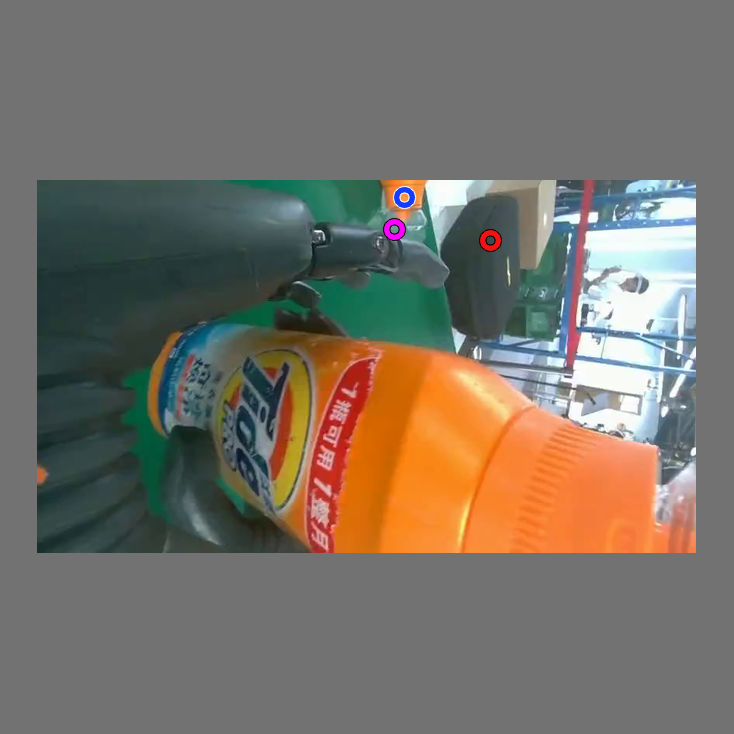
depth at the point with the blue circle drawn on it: 43.6 centimetres.
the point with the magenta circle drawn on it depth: 47.5 centimetres.
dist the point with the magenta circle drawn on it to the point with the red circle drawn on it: 20.5 centimetres.
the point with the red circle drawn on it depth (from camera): 57.9 centimetres.
